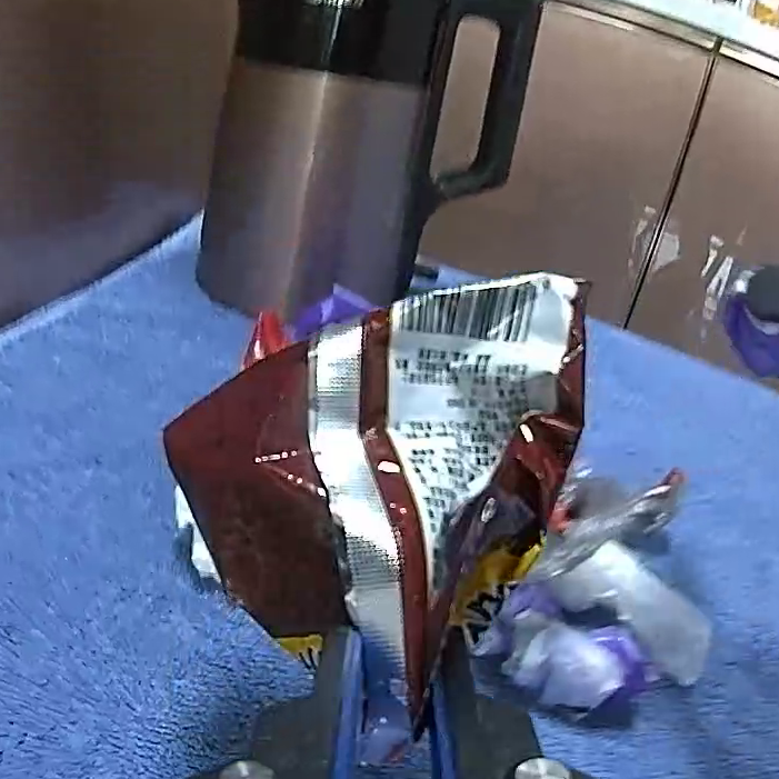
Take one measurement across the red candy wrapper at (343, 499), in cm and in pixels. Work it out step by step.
True size ≈ 7.7 cm
Edges: (261, 623), (491, 282)
Apparent size = √((491 − 261)² + (623 − 282)²) = 411 px
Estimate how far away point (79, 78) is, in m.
0.352
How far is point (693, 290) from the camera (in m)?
1.071
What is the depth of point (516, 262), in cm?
115.5
